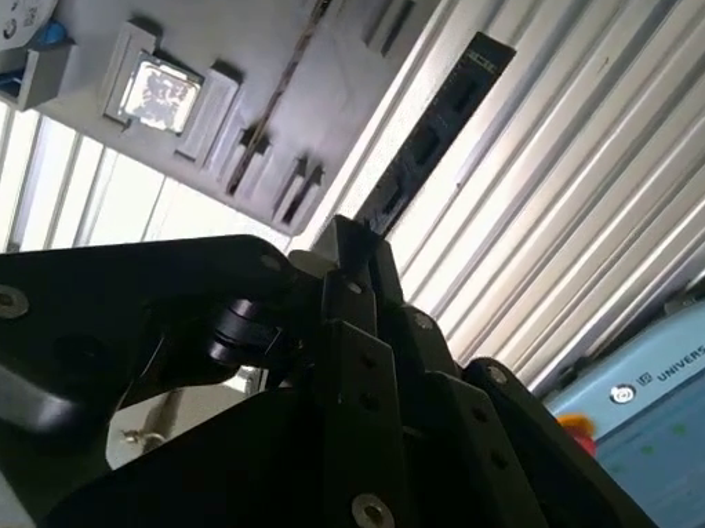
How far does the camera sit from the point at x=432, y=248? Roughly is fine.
357 millimetres.

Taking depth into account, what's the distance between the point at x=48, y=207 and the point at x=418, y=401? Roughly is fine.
323 millimetres.

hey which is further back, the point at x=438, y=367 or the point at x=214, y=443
The point at x=438, y=367.

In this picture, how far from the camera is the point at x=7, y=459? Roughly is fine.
62 millimetres.

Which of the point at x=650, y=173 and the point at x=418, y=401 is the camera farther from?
The point at x=650, y=173.

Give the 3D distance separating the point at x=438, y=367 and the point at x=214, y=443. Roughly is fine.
50 millimetres.

